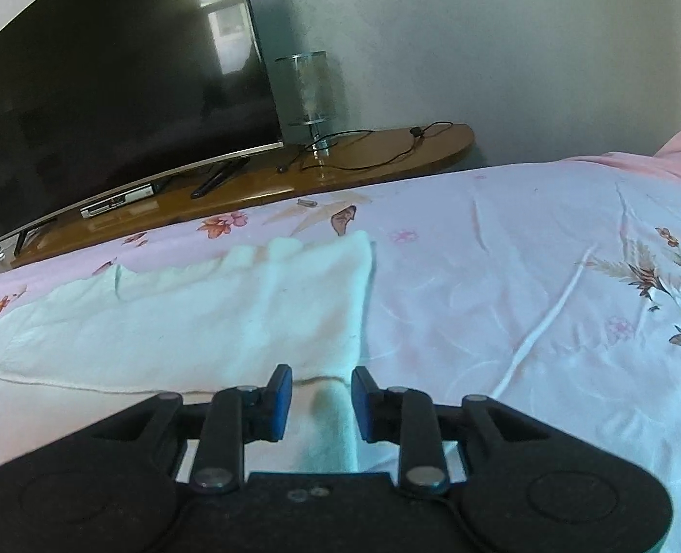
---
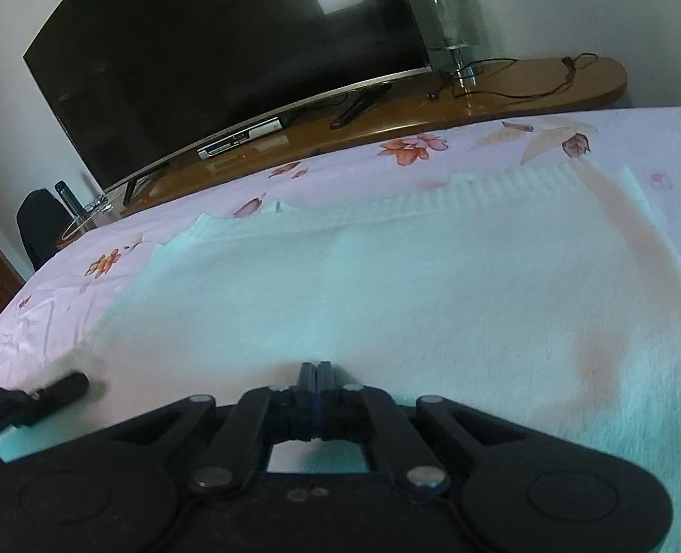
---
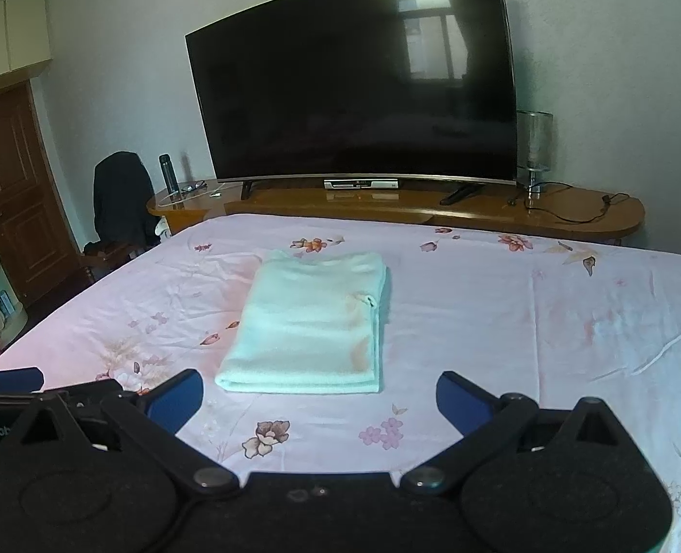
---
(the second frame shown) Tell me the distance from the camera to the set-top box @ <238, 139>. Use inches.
35.5
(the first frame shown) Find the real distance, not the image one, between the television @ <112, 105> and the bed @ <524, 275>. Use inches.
38.8
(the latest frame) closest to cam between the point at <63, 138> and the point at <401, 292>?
point at <401, 292>
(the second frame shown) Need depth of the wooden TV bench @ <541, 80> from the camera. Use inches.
23.9
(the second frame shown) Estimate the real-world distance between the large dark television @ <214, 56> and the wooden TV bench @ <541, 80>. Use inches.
29.7
